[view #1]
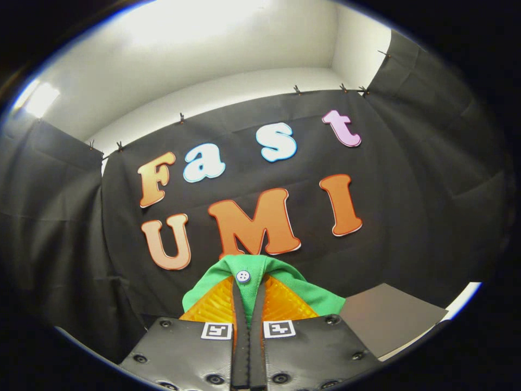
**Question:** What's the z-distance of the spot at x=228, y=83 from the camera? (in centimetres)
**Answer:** 142.8 cm

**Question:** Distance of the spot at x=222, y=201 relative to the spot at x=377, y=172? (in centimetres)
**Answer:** 84.9 cm

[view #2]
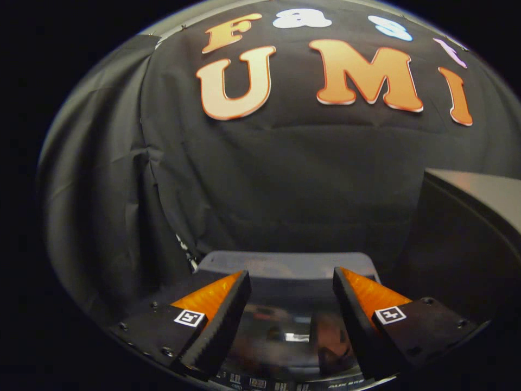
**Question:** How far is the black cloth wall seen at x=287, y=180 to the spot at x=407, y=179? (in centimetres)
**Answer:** 43.1 cm

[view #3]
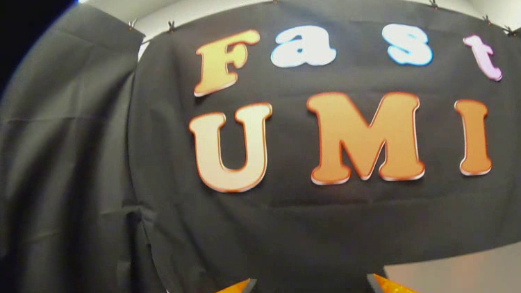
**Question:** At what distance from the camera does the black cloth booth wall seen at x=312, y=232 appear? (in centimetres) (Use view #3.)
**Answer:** 66.1 cm

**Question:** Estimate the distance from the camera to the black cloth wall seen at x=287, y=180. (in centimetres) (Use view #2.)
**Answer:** 59.0 cm

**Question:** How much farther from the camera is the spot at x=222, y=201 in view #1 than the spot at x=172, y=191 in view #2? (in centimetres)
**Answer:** 12.3 cm

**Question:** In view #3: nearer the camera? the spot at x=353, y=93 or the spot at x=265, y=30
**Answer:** the spot at x=353, y=93

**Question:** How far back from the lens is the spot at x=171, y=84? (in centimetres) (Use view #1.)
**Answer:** 143.4 cm

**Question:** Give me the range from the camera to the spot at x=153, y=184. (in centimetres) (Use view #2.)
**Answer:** 62.9 cm

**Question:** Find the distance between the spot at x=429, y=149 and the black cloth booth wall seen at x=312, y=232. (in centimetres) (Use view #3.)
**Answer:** 50.7 cm

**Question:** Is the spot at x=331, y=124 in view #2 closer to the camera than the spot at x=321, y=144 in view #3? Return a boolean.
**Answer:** true

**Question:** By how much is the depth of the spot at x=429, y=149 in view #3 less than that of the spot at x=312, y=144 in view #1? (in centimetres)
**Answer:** 28.0 cm

